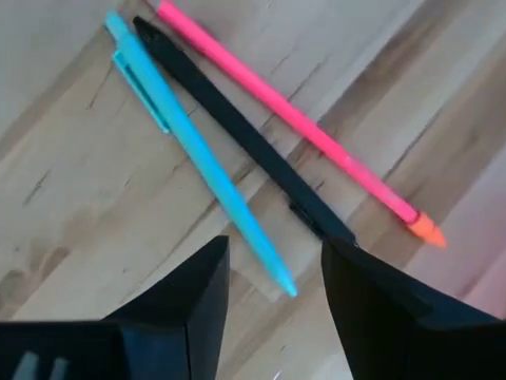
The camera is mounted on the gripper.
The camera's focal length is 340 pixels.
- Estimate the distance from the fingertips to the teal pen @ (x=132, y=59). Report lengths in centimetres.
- About 9.9 centimetres.
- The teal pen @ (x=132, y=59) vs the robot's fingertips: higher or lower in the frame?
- Higher.
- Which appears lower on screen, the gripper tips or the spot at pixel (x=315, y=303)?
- The spot at pixel (x=315, y=303).
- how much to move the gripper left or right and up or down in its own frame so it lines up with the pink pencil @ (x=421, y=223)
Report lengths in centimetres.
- Right: 7.8 centimetres / down: 2.1 centimetres.
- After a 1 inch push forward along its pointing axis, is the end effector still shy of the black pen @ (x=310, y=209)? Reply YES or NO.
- YES.
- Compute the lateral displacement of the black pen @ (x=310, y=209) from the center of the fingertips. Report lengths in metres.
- Right: 0.019 metres.
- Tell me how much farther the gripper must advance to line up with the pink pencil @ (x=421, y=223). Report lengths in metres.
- About 0.063 metres.
